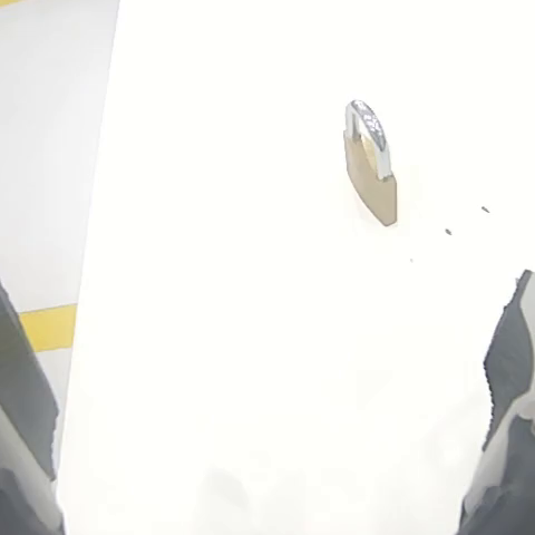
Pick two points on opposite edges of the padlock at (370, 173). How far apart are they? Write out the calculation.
True size ≈ 6.4 cm
Opposite edges: (355, 101), (381, 223)
Size in the image = √((381 - 355)² + (223 - 101)²) = 125 px
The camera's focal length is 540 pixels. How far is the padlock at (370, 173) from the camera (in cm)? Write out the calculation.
Distance from the camera = focal length · true size / size in the image = 540 · 6.4 / 125 = 27.6 cm
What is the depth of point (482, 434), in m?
0.217
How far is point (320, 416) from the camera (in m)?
0.235
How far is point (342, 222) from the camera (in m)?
0.286
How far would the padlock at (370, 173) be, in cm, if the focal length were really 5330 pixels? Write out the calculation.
Distance from the camera = focal length · true size / size in the image = 5330 · 6.4 / 125 = 272.9 cm
